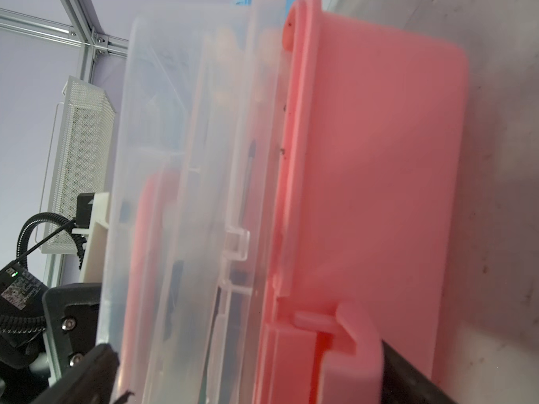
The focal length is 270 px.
Question: Left or right: which way must the jaws travel to line up with the pink toolbox at (290, 129)? Tell me briefly.
Answer: From what I can see, right.

Question: how far is the pink toolbox at (290, 129) in front of gripper along the direction its pointing
Tell me briefly.
Answer: 1.2 in from the fingertips.

Question: In the hand cam, gripper up or down to aim squarely at the pink toolbox at (290, 129)? Tell me briefly.
Answer: Nudge it up.

